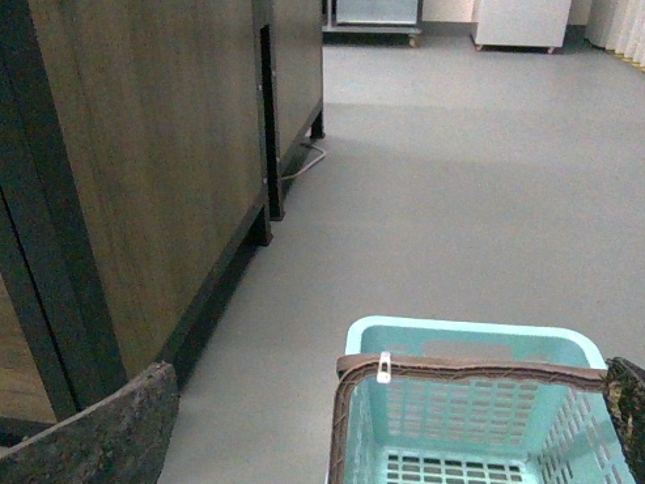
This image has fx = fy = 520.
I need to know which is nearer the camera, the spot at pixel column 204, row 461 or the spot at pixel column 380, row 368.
The spot at pixel column 380, row 368
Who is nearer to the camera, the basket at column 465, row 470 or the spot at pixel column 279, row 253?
The basket at column 465, row 470
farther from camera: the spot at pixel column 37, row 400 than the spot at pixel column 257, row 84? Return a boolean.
False
